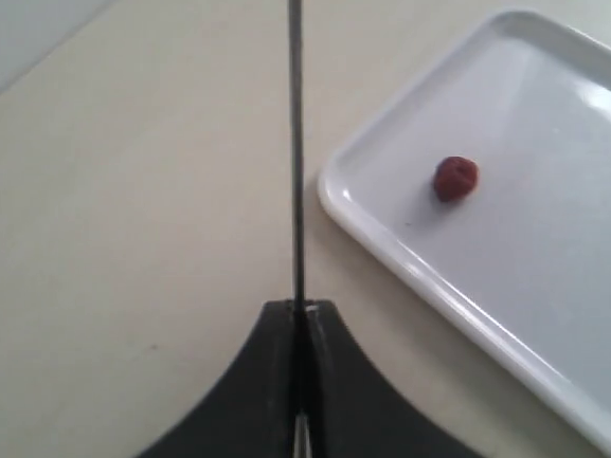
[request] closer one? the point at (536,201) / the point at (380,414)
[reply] the point at (380,414)
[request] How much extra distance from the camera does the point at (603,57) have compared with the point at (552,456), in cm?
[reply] 6.9 cm
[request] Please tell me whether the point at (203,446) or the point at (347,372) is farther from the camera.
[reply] the point at (347,372)
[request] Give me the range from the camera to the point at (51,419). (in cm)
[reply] 28.4 cm
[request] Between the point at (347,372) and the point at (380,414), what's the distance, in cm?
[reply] 1.3 cm
